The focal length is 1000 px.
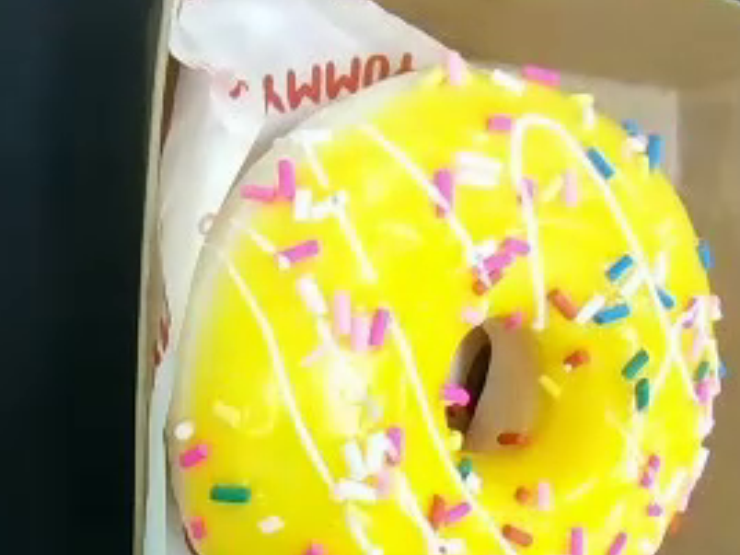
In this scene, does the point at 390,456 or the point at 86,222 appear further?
the point at 86,222

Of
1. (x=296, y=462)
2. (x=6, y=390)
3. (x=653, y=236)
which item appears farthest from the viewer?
(x=6, y=390)

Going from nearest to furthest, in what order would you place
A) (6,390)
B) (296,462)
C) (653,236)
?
(296,462), (653,236), (6,390)

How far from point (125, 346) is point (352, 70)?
0.263ft

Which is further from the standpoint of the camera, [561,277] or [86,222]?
[86,222]

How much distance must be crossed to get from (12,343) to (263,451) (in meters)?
0.08

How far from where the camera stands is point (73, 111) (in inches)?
6.69

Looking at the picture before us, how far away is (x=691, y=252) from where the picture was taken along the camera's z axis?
0.452 feet

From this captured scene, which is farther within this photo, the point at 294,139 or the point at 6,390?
the point at 6,390

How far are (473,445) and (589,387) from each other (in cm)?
1.9

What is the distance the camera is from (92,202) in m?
0.17

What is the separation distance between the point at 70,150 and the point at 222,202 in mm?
69

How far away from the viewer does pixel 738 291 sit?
18.0cm

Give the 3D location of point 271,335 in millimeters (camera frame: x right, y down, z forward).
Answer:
(-11, 6, 108)

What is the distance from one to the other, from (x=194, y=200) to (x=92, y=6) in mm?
74

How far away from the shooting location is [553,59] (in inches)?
6.50

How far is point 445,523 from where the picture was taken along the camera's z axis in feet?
0.39

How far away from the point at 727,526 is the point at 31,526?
5.26 inches

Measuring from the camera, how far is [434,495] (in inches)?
4.60

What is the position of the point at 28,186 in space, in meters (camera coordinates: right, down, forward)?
(-0.059, -0.017, 0.168)

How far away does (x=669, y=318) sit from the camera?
0.437 ft

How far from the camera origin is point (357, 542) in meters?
0.11

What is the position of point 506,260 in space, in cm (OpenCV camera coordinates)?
(1.7, -0.2, 12.1)
